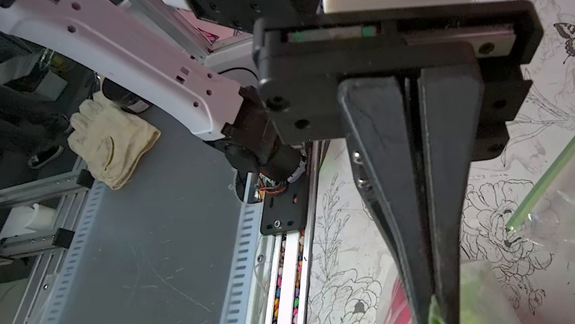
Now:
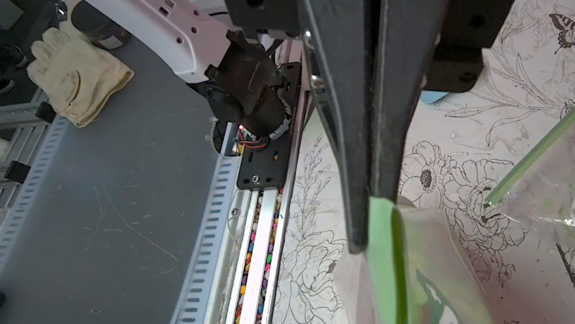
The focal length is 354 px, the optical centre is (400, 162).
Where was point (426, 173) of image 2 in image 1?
hidden
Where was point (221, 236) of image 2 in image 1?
[249, 284]
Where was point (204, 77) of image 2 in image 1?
[220, 134]
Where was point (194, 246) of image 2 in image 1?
[224, 297]
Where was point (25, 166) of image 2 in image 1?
[70, 232]
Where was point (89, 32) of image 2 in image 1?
[118, 100]
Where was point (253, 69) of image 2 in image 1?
[266, 120]
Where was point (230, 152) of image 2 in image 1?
[253, 199]
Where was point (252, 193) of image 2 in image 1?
[276, 238]
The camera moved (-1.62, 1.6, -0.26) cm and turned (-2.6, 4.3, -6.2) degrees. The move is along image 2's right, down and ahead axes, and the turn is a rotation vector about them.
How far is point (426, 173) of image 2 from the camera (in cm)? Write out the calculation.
Same point in image 1: hidden, so can't triangulate
Estimated depth ≈ 45.5 cm
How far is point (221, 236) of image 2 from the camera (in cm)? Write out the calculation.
Same point in image 1: (249, 284)
Lens distortion: small, but non-square pixels can throw off triangulation
Estimated depth ≈ 48.2 cm
